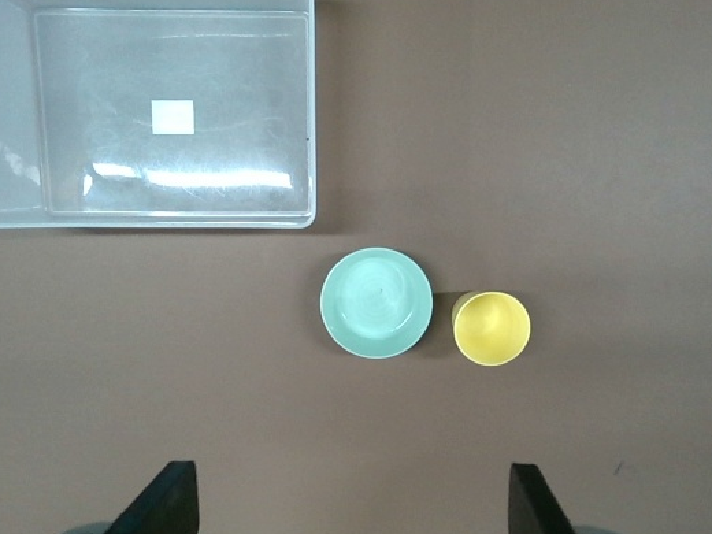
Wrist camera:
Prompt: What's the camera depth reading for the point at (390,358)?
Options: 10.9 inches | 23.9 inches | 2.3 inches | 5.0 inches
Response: 23.9 inches

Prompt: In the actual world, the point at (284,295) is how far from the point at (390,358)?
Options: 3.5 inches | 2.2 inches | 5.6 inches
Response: 5.6 inches

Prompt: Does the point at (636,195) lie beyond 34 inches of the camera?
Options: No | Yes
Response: No

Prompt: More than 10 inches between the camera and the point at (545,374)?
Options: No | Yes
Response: Yes

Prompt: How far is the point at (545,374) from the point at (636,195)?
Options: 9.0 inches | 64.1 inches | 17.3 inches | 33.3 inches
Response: 9.0 inches

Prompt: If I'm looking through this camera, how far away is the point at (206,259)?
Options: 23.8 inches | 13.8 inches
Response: 23.8 inches

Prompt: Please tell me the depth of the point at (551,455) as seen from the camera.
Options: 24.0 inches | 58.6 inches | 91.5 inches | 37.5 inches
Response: 24.0 inches

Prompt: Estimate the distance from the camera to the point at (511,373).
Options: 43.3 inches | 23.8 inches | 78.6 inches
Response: 23.8 inches

